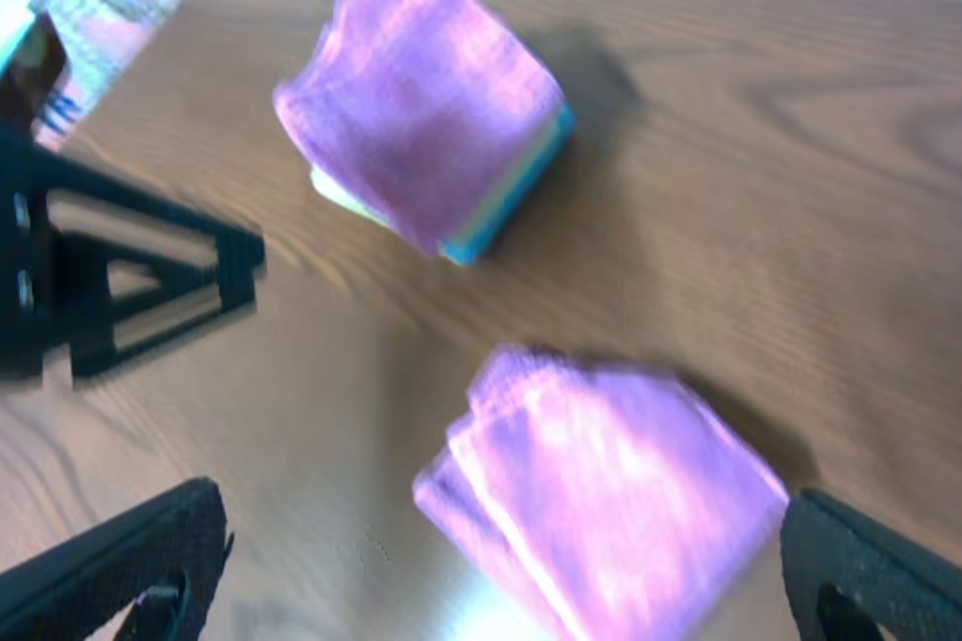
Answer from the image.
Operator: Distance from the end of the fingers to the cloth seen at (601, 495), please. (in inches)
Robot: about 7.9 inches
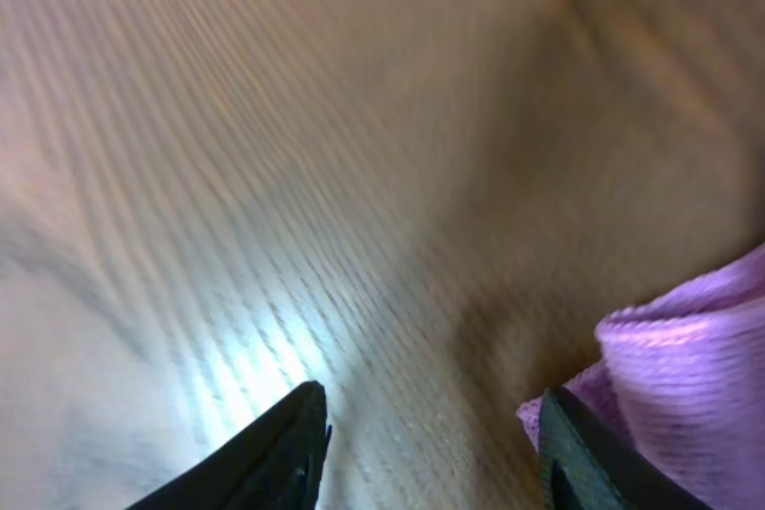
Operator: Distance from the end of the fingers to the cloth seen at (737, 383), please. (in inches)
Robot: about 3.2 inches
